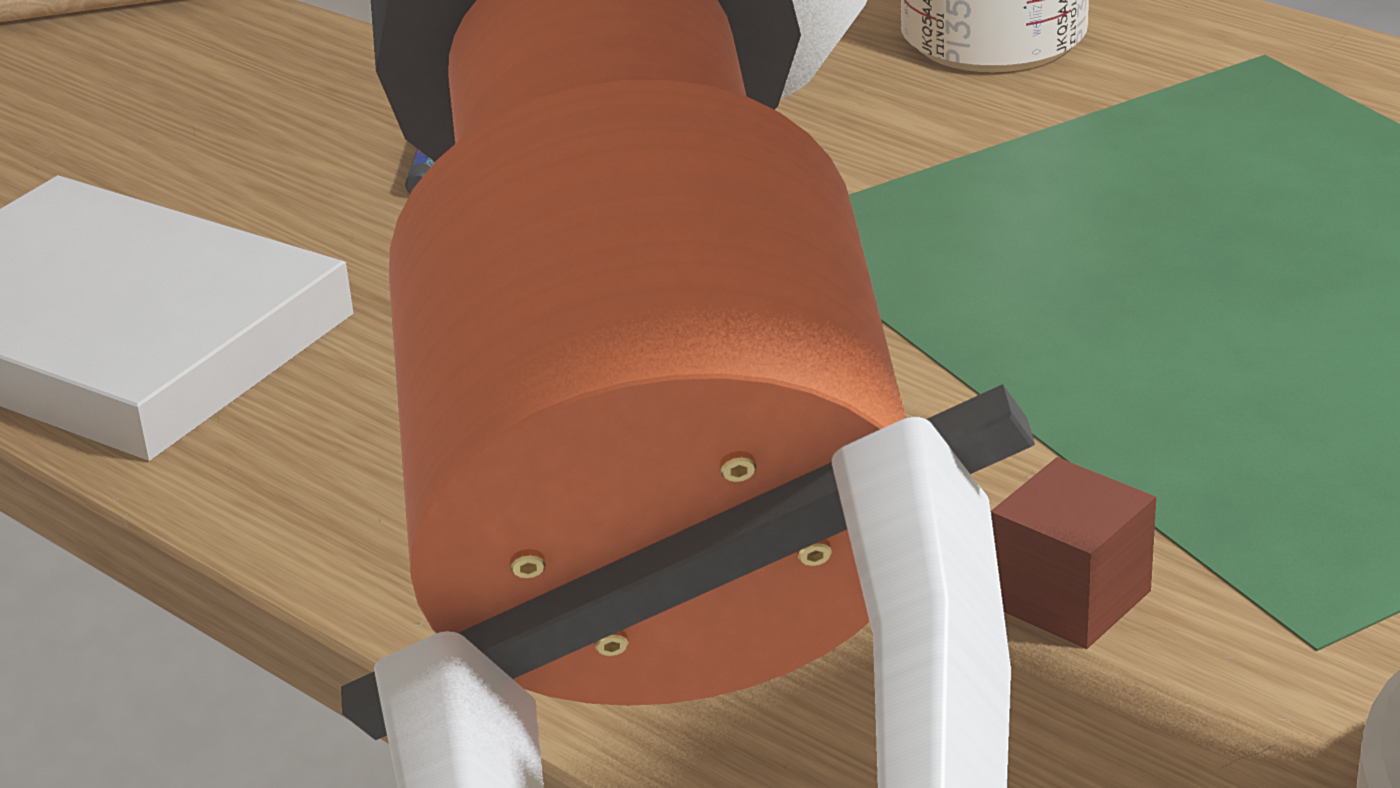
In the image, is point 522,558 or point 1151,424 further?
point 1151,424

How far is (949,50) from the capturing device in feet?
3.244

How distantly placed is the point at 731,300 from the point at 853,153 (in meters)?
0.610

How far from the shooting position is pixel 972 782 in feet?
1.008

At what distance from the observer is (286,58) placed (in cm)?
104.0

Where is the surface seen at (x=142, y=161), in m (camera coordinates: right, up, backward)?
(-0.216, 0.090, -0.967)

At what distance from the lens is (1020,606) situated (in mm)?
698

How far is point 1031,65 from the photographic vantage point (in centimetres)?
99.2

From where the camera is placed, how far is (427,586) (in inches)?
13.92

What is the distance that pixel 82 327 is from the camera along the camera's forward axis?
32.29 inches

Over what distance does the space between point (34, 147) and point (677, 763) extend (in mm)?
457

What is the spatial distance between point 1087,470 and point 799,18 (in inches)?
10.46

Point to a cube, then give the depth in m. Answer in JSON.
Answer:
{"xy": [1073, 551], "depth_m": 0.674}

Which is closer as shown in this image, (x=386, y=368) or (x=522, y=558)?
(x=522, y=558)

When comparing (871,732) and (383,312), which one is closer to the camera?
(871,732)

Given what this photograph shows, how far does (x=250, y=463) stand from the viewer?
0.787 m

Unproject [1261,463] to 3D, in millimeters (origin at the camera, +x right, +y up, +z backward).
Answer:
(170, -21, -757)

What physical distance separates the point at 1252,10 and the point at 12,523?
1.262m
